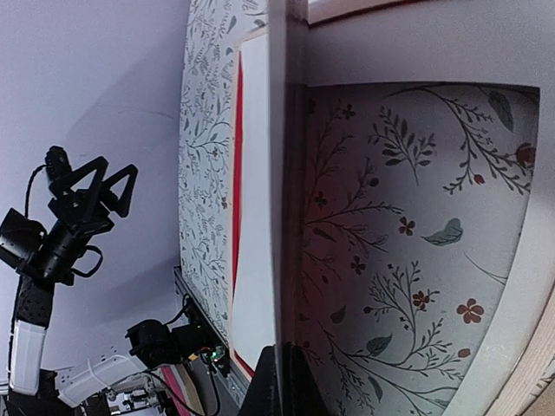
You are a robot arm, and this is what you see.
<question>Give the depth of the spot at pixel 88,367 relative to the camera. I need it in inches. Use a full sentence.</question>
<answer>The z-distance from the camera to the spot at pixel 88,367 is 16.1 inches.</answer>
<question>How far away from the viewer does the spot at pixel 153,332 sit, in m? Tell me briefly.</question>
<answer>The spot at pixel 153,332 sits 0.474 metres from the camera.</answer>
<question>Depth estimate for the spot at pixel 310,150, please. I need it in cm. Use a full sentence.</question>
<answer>From the viewpoint of this photo, the spot at pixel 310,150 is 24.6 centimetres away.</answer>
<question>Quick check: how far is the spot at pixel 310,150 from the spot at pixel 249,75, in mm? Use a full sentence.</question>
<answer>The distance separating the spot at pixel 310,150 and the spot at pixel 249,75 is roughly 115 millimetres.</answer>
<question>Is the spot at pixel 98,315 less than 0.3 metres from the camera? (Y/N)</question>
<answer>N</answer>
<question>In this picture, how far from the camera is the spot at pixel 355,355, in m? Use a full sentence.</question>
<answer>Relative to the camera, the spot at pixel 355,355 sits at a depth of 0.222 metres.</answer>
